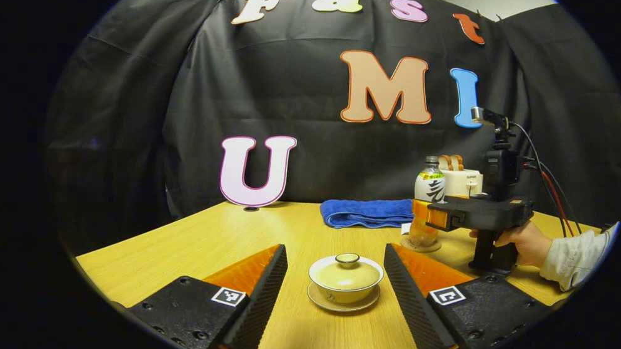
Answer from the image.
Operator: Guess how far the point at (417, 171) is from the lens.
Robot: About 66.9 cm
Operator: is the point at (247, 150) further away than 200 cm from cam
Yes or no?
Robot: No
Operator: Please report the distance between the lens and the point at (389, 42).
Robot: About 60.7 cm
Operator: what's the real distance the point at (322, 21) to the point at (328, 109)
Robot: About 48.8 cm
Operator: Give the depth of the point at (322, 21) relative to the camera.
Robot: About 62.2 cm
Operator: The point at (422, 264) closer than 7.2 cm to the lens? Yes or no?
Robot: No
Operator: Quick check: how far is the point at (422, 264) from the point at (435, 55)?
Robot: About 93.3 cm
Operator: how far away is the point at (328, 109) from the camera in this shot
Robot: About 68.2 cm
